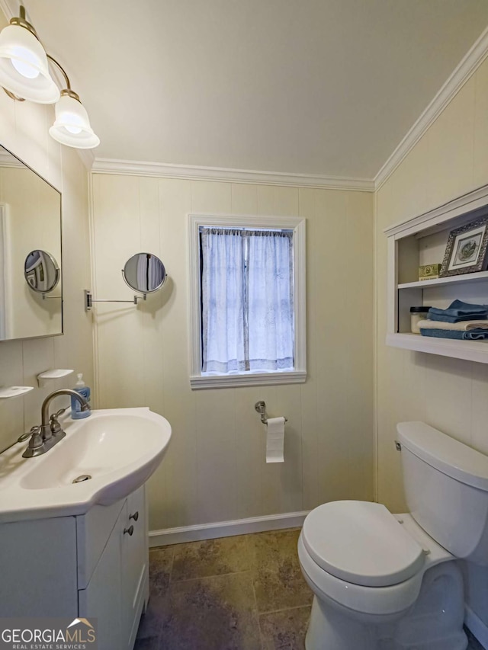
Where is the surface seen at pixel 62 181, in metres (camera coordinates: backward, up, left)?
(-1.11, 0.65, 0.82)

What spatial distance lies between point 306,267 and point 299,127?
721 mm

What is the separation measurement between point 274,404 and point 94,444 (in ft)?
3.20

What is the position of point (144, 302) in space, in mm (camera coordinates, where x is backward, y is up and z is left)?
(-1430, 128, 577)

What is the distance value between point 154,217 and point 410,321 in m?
1.54

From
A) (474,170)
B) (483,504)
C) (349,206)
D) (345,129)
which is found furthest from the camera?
(349,206)

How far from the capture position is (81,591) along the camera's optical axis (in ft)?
1.91

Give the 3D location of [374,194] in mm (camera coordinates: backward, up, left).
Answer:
(-1616, 855, -853)

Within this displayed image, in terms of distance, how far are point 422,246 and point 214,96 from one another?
1273mm

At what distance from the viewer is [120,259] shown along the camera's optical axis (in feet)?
4.62

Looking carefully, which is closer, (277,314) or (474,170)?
(474,170)

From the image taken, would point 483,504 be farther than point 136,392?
No

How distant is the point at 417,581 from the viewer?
0.85 m

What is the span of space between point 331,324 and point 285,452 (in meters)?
0.88

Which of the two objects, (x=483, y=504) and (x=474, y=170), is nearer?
(x=483, y=504)

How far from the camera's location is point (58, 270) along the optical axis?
3.42ft

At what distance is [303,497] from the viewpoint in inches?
63.6

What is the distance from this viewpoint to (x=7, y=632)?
0.58 m

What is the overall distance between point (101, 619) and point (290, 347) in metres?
1.34

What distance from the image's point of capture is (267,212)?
1.52m

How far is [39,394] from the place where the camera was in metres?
0.94

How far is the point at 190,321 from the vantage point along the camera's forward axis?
1464 millimetres

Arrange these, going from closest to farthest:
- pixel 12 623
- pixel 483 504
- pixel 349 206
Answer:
pixel 12 623
pixel 483 504
pixel 349 206
